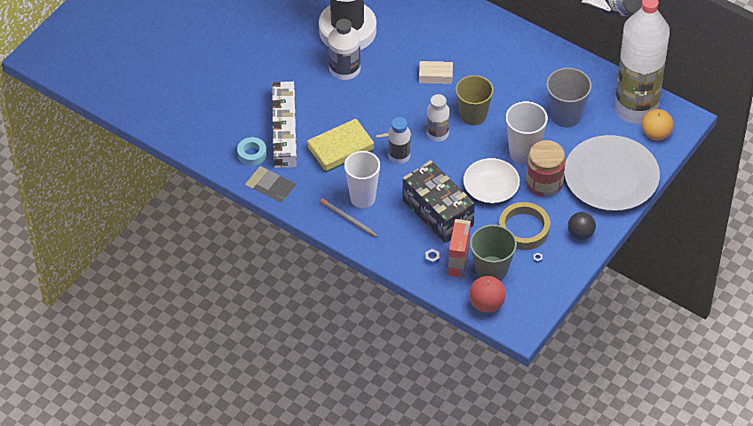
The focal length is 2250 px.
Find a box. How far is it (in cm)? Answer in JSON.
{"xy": [436, 200], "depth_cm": 428.7}
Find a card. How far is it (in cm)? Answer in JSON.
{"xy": [271, 184], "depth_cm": 440.4}
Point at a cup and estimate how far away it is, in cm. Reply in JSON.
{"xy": [524, 129], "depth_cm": 443.0}
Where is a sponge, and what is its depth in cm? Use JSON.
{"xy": [339, 145], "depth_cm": 442.7}
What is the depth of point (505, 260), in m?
4.193
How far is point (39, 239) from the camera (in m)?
5.089
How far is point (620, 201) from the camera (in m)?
4.366
